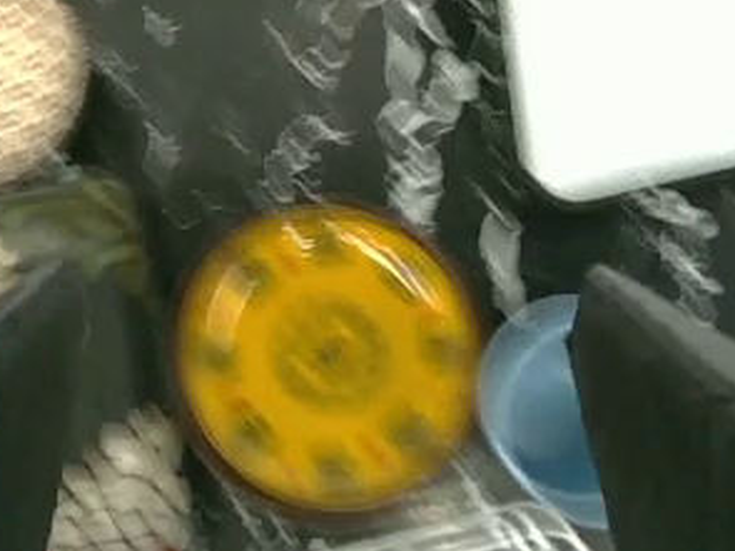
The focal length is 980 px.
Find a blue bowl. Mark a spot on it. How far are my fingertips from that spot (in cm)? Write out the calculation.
Where the fingertips would meet: pixel (319, 287), depth ~ 14.9 cm
Blue bowl: pixel (529, 410), depth ~ 38.2 cm
Forward = object depth - fingertip depth = 38.2 - 14.9 = 23.3 cm
Right of the fingertips ~ 7.9 cm
Down from the fingertips ~ 7.8 cm
Total distance = sqrt(forward**2 + right**2 + down**2) = sqrt(23.3**2 + 7.9**2 + 7.8**2) = 25.8 cm
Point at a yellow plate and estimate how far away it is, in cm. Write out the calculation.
Position in the image: (330, 335)
Edges: (330, 208), (330, 512)
Size in the image = 512 - 208 = 304 px
True size ~ 14.5 cm
Depth = focal length * true size / size in the image = 980 * 14.5 / 304 = 46.7 cm
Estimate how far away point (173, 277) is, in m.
0.494
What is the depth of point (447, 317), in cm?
47.8
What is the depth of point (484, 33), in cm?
52.1
